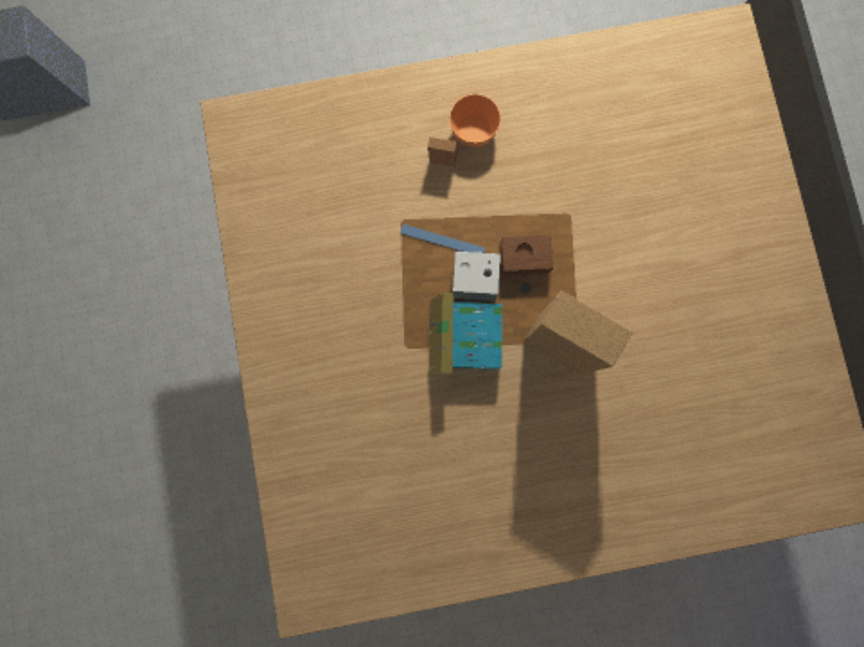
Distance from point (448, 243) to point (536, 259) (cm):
19.1 centimeters
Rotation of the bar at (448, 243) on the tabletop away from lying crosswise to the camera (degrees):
17 degrees
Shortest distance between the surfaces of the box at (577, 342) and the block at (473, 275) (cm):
9.4 centimeters
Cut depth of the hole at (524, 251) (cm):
1.0 centimeters
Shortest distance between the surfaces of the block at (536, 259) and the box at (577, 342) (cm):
8.7 centimeters
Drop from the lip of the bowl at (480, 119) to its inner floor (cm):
5.0 centimeters
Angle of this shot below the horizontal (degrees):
81 degrees
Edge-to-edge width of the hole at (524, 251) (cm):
3.5 centimeters
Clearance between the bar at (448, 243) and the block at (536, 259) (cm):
3.3 centimeters
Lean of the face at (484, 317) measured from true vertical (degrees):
90 degrees
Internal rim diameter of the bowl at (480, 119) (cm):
10.4 centimeters
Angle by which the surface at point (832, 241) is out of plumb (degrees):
0 degrees
